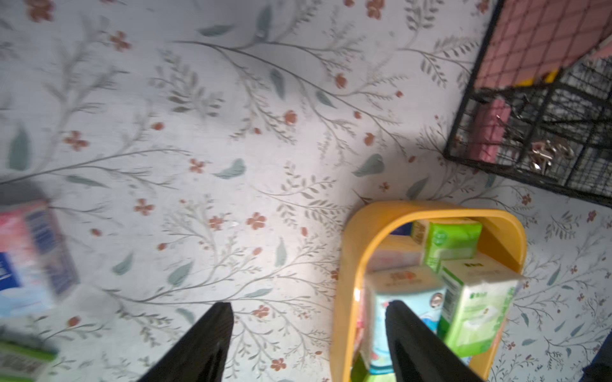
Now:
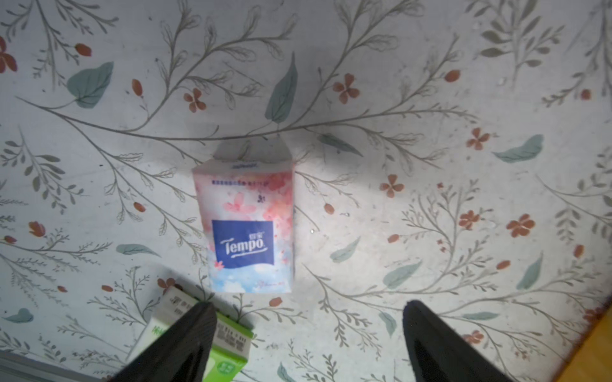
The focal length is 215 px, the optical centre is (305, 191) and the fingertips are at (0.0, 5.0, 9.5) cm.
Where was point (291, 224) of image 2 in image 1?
[35, 251]
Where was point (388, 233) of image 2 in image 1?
[155, 243]
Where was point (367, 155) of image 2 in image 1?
[113, 187]
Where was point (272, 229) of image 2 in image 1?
[7, 258]
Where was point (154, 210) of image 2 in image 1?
out of view
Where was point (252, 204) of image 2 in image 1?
out of view
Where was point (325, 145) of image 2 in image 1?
[73, 183]
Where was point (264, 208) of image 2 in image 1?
out of view
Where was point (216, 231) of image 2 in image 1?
out of view
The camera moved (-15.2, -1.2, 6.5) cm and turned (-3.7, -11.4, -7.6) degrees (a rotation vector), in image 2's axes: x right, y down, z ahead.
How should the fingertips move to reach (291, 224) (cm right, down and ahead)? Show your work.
In image 1: (35, 251)
Lens distortion: small
With the camera's turn undone = (35, 251) rotated by (3.7, 11.4, 7.6) degrees = (123, 200)
Disparity in x = 123 − 291 = -168 px
Pixels from centre = 123 − 305 = -182 px
Depth = (focal length × move right − pixels from centre × move ahead) / disparity = (215 × (-15.2) − (-182) × 6.5) / (-168) = (-3268 − (-1183)) / (-168) = -2085 / (-168) = 12.4 cm
Right of the camera = (x − centre x) × depth / focal length = (291 − 305) × 12.4 / 215 = -0.8 cm
Down from the camera = (y − centre y) × depth / focal length = (224 − 191) × 12.4 / 215 = 1.9 cm
Offset = (right, down, depth) − fingertips = (-0.8, 1.9, 12.4) − (0.0, 5.0, 9.5) = (-0.8, -3.1, 2.9) cm
Between the fingers? no
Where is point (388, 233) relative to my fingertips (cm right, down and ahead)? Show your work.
In image 1: (155, 243)
Lens distortion: small
With the camera's turn undone = (155, 243) rotated by (3.7, 11.4, 7.6) degrees = (209, 209)
Disparity in x = 209 − 388 = -179 px
Pixels from centre = 209 − 305 = -96 px
Depth = (focal length × move right − pixels from centre × move ahead) / disparity = (215 × (-15.2) − (-96) × 6.5) / (-179) = (-3268 − (-624)) / (-179) = -2644 / (-179) = 14.8 cm
Right of the camera = (x − centre x) × depth / focal length = (388 − 305) × 14.8 / 215 = 5.7 cm
Down from the camera = (y − centre y) × depth / focal length = (233 − 191) × 14.8 / 215 = 2.9 cm
Offset = (right, down, depth) − fingertips = (5.7, 2.9, 14.8) − (0.0, 5.0, 9.5) = (5.7, -2.1, 5.3) cm
Between the fingers? no
